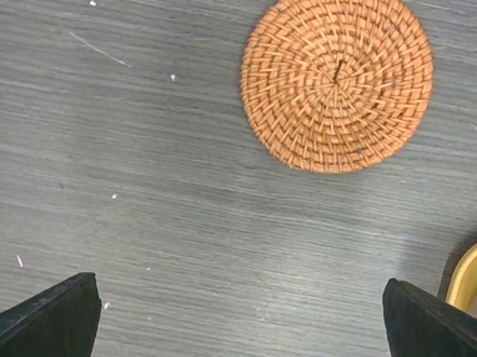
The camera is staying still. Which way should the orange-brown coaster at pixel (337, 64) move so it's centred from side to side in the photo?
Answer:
left
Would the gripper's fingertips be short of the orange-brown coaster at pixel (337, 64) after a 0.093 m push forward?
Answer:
yes
